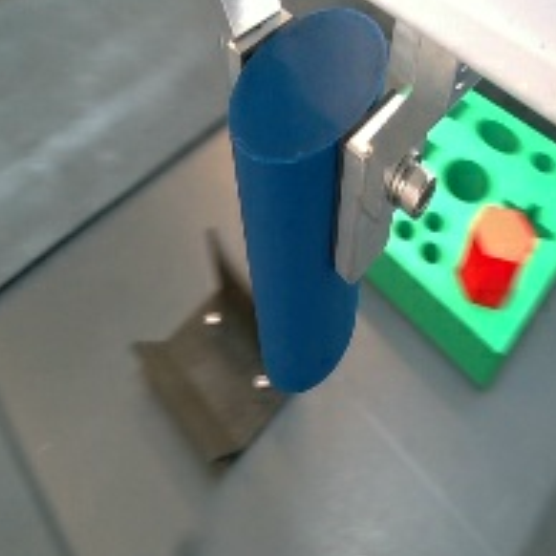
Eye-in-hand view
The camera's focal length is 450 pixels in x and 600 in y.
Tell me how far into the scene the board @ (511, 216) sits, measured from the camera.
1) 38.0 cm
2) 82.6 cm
1
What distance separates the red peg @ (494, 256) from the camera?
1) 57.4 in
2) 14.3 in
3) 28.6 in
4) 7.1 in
2
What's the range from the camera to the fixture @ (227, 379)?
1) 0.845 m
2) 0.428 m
2
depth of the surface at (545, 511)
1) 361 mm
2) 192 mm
1
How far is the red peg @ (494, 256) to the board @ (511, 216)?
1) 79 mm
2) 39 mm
2
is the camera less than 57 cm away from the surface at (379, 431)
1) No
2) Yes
2
